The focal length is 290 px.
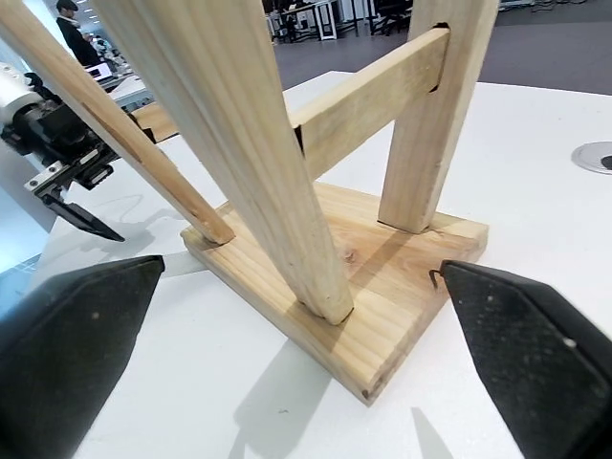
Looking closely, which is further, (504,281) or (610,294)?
(610,294)

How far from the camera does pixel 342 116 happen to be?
112 mm

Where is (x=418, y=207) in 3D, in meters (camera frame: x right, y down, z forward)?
(0.076, -0.025, 0.195)

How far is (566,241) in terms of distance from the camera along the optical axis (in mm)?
193

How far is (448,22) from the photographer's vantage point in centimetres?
12.6

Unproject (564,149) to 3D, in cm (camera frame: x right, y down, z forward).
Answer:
(24.1, -8.9, 26.7)

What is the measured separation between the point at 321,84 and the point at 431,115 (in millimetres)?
617

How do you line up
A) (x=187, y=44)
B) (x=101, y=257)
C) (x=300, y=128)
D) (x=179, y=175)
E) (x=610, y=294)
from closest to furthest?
(x=187, y=44)
(x=300, y=128)
(x=610, y=294)
(x=179, y=175)
(x=101, y=257)

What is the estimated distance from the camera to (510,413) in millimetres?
66

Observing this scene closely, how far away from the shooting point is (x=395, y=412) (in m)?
0.148

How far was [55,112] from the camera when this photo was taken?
265mm

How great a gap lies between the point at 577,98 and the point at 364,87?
381 millimetres

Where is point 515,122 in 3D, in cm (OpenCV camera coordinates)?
(23.8, -13.8, 32.6)

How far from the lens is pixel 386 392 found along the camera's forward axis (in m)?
0.156

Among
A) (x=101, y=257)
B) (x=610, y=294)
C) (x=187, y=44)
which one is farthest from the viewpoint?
(x=101, y=257)

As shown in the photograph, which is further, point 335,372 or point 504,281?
point 335,372

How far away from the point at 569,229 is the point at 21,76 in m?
0.499

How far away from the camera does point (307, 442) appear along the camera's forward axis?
14.8 centimetres

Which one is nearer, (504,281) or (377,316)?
(504,281)

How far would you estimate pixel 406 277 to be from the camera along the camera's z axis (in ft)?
0.594

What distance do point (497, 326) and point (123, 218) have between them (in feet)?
1.505

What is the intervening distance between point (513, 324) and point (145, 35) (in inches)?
4.10

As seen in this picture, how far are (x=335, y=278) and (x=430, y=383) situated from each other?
0.252ft
